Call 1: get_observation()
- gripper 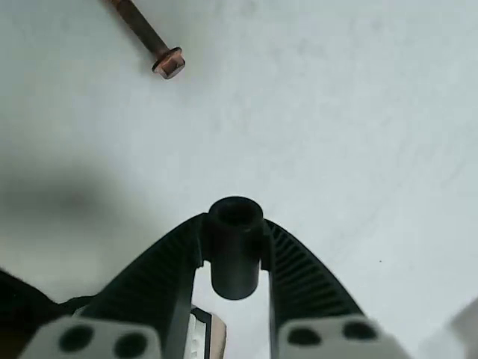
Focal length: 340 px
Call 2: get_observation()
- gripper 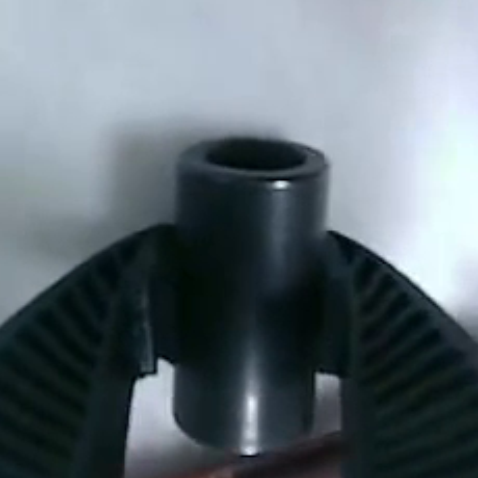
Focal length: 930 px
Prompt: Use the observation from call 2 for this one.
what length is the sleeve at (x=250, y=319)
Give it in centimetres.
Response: 4.3

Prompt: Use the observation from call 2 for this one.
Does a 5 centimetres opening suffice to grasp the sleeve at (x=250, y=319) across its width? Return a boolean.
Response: true

